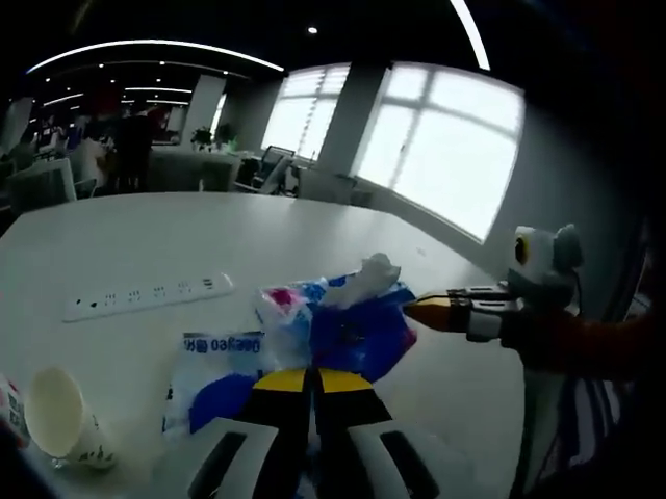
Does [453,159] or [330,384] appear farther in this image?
[453,159]

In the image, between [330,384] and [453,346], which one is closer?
[330,384]

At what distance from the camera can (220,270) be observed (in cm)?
34.9

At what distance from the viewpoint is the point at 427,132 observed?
1.735 m

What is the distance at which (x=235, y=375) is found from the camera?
0.192 metres

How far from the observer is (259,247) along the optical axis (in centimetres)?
44.7

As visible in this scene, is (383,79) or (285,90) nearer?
(383,79)

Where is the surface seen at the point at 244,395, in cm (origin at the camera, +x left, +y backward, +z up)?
(7.7, -17.4, -12.8)

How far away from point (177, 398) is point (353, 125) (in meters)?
2.779

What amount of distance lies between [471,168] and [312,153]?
2.125 metres

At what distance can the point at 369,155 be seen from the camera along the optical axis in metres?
2.283

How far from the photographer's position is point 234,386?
18.0cm

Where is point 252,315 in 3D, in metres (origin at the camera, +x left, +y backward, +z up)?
(0.099, -0.289, -0.073)

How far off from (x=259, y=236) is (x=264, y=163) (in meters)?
2.290

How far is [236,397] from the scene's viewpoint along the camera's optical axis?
170mm

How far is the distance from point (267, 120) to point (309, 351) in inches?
171.39

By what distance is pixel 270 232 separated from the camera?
52.3 cm

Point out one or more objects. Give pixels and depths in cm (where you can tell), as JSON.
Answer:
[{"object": "white power strip", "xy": [146, 296], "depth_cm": 24.2}, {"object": "paper cup", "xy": [62, 416]}, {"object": "flatter white-and-blue wrapper", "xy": [219, 359], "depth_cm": 20.1}, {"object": "orange sleeve", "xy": [598, 343]}, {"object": "blue tissue pack", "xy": [359, 333], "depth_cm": 13.7}, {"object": "white table", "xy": [156, 234], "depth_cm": 37.8}]
